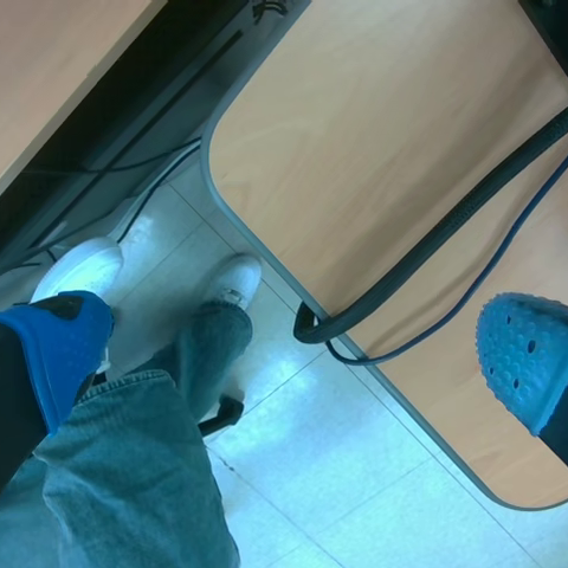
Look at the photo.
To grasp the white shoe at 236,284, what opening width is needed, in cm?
9.9 centimeters

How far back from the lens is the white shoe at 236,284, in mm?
Close to 1065 millimeters.

